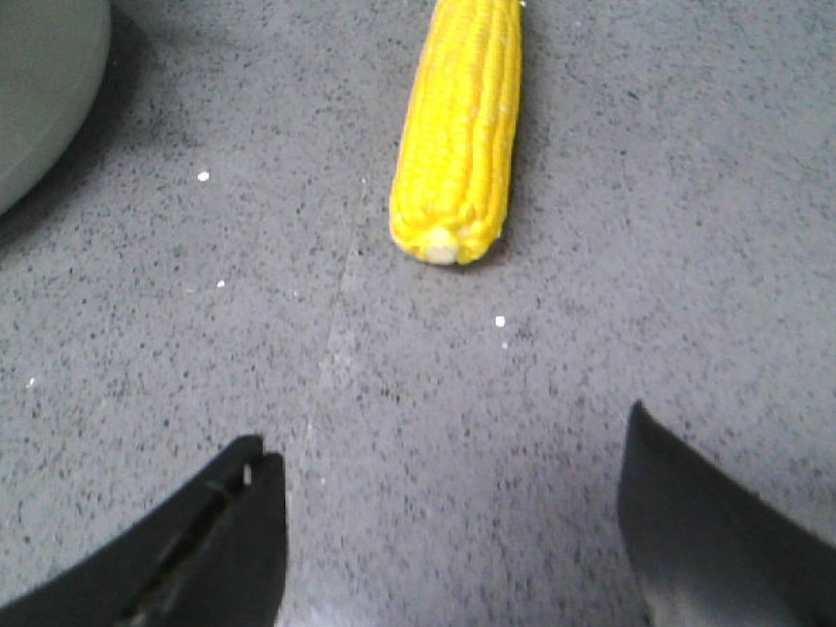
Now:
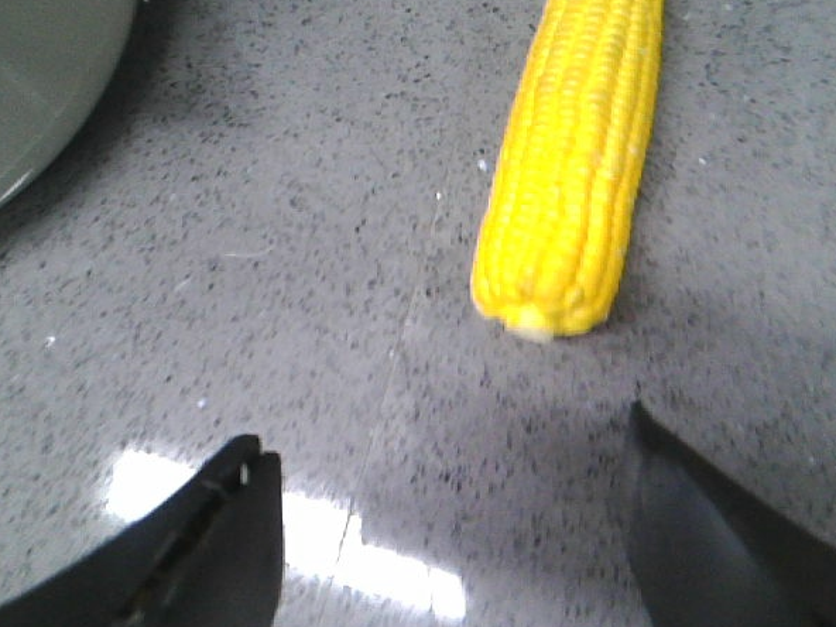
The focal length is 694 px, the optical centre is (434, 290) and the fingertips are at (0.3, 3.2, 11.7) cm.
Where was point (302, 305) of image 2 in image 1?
[255, 274]
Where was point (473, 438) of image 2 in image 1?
[407, 359]
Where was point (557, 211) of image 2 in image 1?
[446, 148]
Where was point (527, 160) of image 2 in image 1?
[422, 120]
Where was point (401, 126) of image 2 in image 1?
[329, 132]
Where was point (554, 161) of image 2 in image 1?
[441, 116]
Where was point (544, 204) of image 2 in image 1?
[437, 145]
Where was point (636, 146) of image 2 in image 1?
[506, 106]
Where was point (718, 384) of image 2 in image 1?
[601, 292]
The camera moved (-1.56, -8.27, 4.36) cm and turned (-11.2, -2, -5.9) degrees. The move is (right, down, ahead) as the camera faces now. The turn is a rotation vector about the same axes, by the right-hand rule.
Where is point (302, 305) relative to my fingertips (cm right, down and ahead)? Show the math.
In image 1: (255, 274)
Lens distortion: small
With the camera's turn undone = (255, 274) rotated by (11.2, 2, 5.9) degrees = (286, 119)
Shift in y = 119 - 305 = -186 px
Pixels from centre = 119 - 290 = -171 px
Depth = (focal length × move down - pixels from centre × move ahead) / shift = (694 × (-8.27) - (-171) × 4.36) / (-186) = (-5739.38 - (-745.56)) / (-186) = -4993.82 / (-186) = 26.8 cm
Right of the camera = (x - centre x) × depth / focal length = (302 - 434) × 26.8 / 694 = -5.1 cm
Down from the camera = (y - centre y) × depth / focal length = (305 - 290) × 26.8 / 694 = 0.6 cm
Offset = (right, down, depth) - fingertips = (-5.1, 0.6, 26.8) - (0.3, 3.2, 11.7) = (-5.4, -2.6, 15.1) cm
Would the fingertips close on that exact spot? no
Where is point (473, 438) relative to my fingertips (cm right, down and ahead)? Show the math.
In image 1: (407, 359)
Lens distortion: small
With the camera's turn undone = (407, 359) rotated by (11.2, 2, 5.9) degrees = (431, 221)
Shift in y = 221 - 438 = -217 px
Pixels from centre = 221 - 290 = -69 px
Depth = (focal length × move down - pixels from centre × move ahead) / shift = (694 × (-8.27) - (-69) × 4.36) / (-217) = (-5739.38 - (-300.84)) / (-217) = -5438.54 / (-217) = 25.1 cm
Right of the camera = (x - centre x) × depth / focal length = (473 - 434) × 25.1 / 694 = 1.4 cm
Down from the camera = (y - centre y) × depth / focal length = (438 - 290) × 25.1 / 694 = 5.4 cm
Offset = (right, down, depth) - fingertips = (1.4, 5.4, 25.1) - (0.3, 3.2, 11.7) = (1.1, 2.2, 13.4) cm
Would the fingertips close on that exact spot? no
